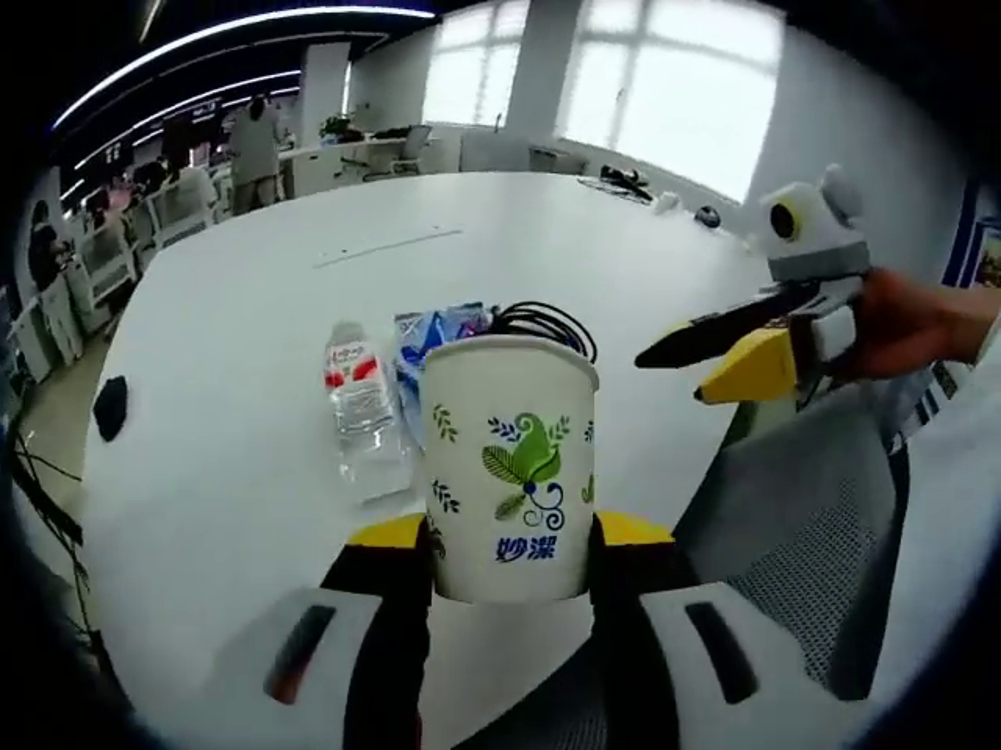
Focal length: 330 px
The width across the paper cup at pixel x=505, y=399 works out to 0.053 m.
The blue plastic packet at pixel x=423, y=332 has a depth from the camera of 0.300 m.
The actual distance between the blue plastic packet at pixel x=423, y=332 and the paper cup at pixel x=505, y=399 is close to 0.226 m.
